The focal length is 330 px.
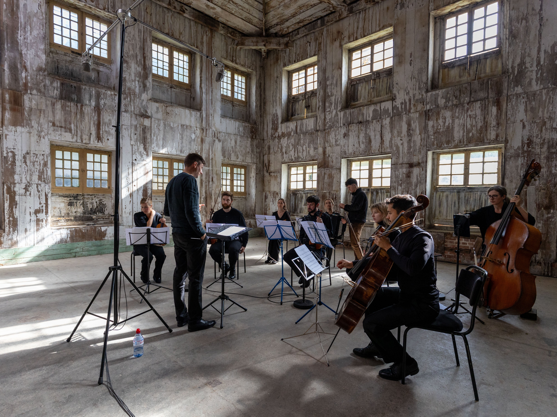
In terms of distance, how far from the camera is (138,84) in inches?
337

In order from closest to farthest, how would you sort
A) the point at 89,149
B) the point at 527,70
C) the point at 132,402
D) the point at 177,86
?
the point at 132,402 → the point at 527,70 → the point at 89,149 → the point at 177,86

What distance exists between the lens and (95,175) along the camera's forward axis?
8.16m

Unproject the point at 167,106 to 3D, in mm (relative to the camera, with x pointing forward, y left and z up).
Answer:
(9173, 3146, 2889)

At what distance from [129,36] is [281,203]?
19.5 ft

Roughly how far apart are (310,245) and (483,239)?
7.91 ft

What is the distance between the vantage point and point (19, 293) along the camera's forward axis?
4.73 metres

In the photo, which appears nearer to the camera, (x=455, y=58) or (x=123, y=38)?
(x=123, y=38)

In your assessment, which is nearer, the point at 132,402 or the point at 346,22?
the point at 132,402

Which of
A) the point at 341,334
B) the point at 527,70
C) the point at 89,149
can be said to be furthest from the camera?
the point at 89,149

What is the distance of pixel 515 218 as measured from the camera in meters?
3.85

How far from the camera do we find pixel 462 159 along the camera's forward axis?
746 centimetres

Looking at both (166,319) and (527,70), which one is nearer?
(166,319)

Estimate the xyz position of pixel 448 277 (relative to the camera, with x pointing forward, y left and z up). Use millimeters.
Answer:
(6047, -3130, -1271)

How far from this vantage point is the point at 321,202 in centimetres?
989

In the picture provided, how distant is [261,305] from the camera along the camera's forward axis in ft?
14.3

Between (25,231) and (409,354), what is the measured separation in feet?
25.3

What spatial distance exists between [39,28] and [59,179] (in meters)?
3.28

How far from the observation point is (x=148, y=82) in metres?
8.75

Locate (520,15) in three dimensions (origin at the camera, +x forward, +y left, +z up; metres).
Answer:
(6.49, -4.76, 3.82)

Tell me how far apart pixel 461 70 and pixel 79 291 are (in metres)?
8.78

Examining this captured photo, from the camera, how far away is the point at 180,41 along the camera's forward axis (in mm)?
4620

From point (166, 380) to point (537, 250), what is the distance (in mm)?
4666
